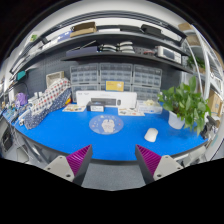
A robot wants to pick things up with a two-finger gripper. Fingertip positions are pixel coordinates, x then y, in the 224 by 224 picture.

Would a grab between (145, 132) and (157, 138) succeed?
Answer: Yes

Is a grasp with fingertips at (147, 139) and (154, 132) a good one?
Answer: No

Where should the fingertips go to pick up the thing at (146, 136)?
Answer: [[145, 132], [157, 137]]

